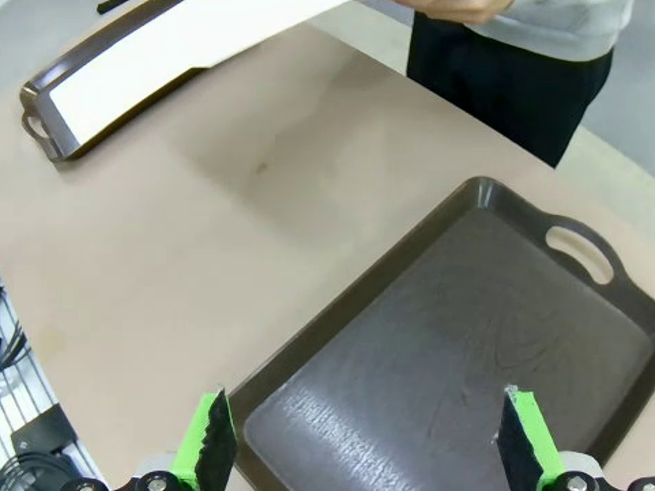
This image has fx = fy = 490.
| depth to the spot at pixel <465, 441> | 15.8 inches |
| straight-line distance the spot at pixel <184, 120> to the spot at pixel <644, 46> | 93.6 inches |
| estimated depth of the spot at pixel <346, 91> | 25.5 inches |
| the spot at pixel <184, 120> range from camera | 25.8 inches |
